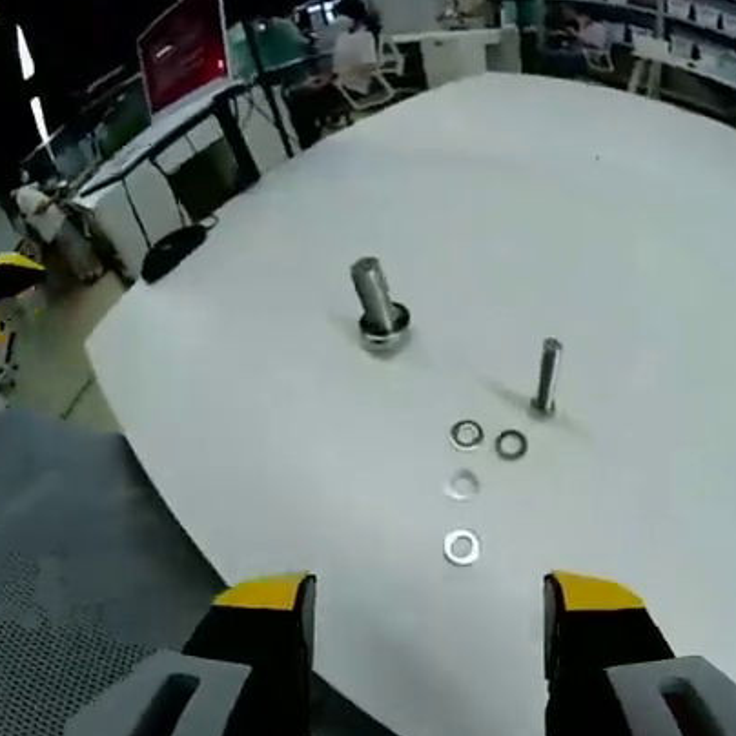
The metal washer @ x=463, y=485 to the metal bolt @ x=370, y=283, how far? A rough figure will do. ~5 in
